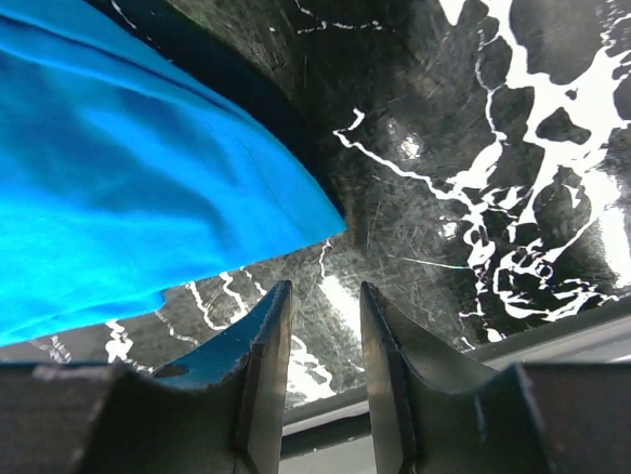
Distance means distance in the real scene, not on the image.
Euclidean the spot at <469, 347>–the spot at <284, 312>: 0.107 metres.
camera-nearest of the spot at <521, 290> and the spot at <267, 95>: The spot at <267, 95>.
dist the spot at <267, 95> to the spot at <159, 429>: 0.096 metres.
the spot at <159, 429> camera depth: 0.044 metres.
the spot at <488, 286> depth estimate: 0.164 metres.
